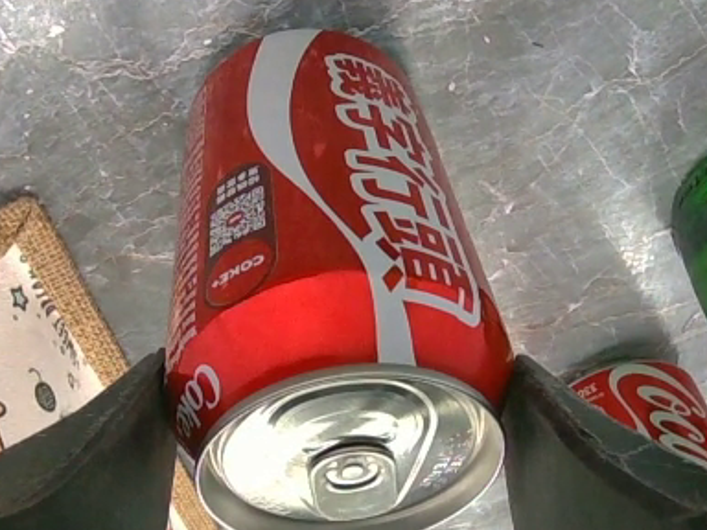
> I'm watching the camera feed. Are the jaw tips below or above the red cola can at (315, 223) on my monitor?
Below.
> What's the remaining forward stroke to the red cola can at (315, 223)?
Approximately 0.6 centimetres.
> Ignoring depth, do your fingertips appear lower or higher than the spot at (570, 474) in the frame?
Higher.
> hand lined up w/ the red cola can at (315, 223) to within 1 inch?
No.
